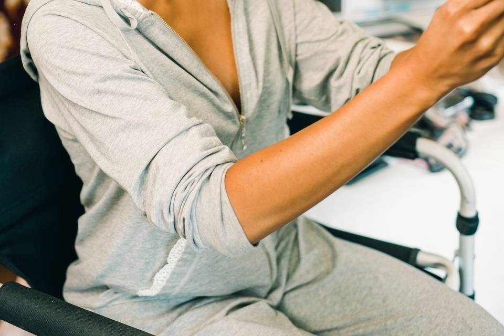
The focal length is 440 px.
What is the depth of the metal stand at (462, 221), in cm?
80.7
